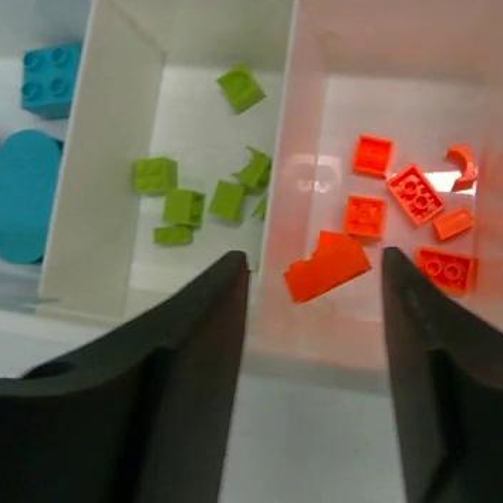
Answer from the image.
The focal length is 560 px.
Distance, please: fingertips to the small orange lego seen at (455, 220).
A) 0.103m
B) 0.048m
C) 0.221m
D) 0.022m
A
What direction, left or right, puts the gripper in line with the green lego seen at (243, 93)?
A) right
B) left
B
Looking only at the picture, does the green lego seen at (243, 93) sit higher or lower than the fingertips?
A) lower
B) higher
B
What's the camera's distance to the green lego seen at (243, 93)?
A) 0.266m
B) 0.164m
A
